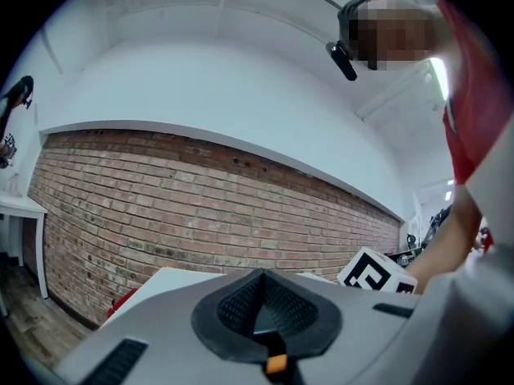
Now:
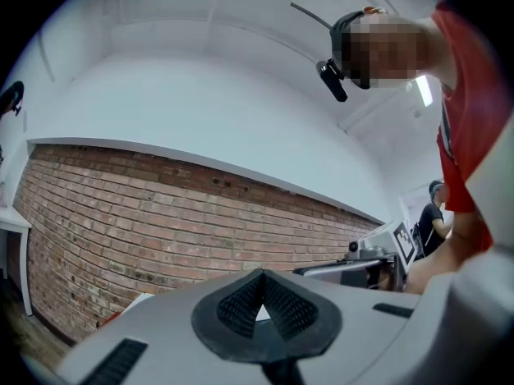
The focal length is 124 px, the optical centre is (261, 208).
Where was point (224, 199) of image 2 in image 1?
[244, 179]
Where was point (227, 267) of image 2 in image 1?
[245, 243]
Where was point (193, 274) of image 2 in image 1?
[213, 249]
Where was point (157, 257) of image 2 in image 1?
[178, 232]
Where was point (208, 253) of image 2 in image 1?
[228, 229]
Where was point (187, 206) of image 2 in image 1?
[208, 184]
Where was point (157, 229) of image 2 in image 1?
[178, 205]
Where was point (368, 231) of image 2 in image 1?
[380, 221]
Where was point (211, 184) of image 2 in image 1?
[231, 163]
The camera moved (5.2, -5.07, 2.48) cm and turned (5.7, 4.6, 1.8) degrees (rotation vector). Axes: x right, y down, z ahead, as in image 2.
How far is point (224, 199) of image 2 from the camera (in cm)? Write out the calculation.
In image 1: (244, 179)
Lens distortion: small
Corrected for the turn = (244, 179) rotated by (-5.7, -4.6, -1.8) degrees = (233, 192)
Parallax in x = 233 − 224 = 9 px, too small to triangulate
Depth ≈ 71.6 cm
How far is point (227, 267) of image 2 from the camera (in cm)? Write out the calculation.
In image 1: (245, 243)
Lens distortion: small
Corrected for the turn = (245, 243) rotated by (-5.7, -4.6, -1.8) degrees = (235, 258)
Parallax in y = 258 − 267 = -9 px, too small to triangulate
Depth ≈ 62.7 cm
